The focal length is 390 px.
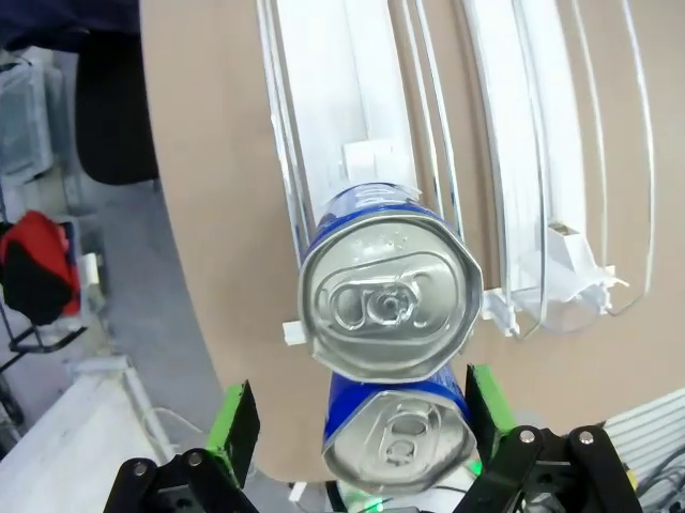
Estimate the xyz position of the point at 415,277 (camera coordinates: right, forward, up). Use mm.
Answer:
(18, 104, 0)

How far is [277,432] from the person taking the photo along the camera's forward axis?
0.294 m

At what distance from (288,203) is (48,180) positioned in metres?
1.416

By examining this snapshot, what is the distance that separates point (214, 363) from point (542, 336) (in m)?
0.248

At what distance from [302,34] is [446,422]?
217 mm

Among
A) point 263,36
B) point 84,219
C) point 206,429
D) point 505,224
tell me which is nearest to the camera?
point 263,36

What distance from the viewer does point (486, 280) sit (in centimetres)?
24.9

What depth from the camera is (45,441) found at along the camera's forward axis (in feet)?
3.062

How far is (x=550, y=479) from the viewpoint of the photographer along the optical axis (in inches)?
3.43

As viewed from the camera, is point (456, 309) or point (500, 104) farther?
point (500, 104)

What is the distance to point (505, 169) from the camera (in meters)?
0.222

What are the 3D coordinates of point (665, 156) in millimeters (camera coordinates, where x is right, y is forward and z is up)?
(246, 220, 94)

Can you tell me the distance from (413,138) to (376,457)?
0.179 meters

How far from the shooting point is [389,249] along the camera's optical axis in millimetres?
101

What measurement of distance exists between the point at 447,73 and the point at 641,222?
0.187m

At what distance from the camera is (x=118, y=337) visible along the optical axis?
1.289 meters

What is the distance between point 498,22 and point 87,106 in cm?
85.2

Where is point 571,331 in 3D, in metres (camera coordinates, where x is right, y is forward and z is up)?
(0.172, 0.266, -0.043)

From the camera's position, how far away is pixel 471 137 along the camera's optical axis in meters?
0.221

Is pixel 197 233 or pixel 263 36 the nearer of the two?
pixel 263 36

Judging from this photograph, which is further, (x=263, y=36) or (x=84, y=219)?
(x=84, y=219)

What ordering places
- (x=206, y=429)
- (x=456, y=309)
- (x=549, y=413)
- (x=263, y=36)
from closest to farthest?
(x=456, y=309) → (x=263, y=36) → (x=549, y=413) → (x=206, y=429)

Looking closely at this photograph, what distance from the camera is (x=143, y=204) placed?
44.58 inches
